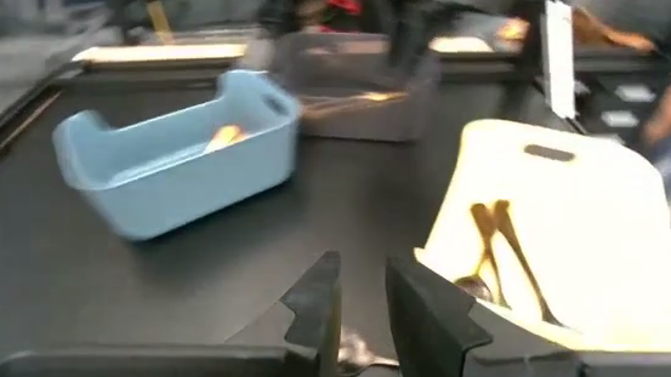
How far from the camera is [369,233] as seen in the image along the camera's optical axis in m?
0.37

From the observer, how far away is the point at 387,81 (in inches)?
23.35

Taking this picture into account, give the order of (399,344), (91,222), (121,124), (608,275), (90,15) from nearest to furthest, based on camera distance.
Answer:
(399,344) → (608,275) → (91,222) → (121,124) → (90,15)

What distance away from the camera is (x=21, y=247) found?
0.36 metres

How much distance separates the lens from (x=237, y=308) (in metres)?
0.31

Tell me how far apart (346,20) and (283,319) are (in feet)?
1.92

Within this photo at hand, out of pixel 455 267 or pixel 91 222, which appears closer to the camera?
pixel 455 267

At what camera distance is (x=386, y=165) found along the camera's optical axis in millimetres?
454

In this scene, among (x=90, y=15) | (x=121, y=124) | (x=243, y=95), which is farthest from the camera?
(x=90, y=15)

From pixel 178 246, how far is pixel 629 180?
399mm

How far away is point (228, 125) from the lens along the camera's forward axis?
0.47 metres

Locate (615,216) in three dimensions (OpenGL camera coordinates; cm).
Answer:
(23.9, -2.4, -33.8)

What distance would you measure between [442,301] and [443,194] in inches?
13.89

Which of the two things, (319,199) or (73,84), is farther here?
(73,84)

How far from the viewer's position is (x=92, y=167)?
0.39 meters

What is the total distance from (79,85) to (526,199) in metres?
0.64

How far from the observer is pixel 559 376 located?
0.04 m

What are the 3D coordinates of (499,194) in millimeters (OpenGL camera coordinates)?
(158, -6, -383)

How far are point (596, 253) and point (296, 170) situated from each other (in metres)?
0.30

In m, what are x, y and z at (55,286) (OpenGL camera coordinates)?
(-0.239, -0.084, -0.323)

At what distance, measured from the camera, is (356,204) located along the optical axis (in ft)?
1.32

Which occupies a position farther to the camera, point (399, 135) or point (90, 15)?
point (90, 15)

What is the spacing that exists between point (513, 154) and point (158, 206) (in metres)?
0.33
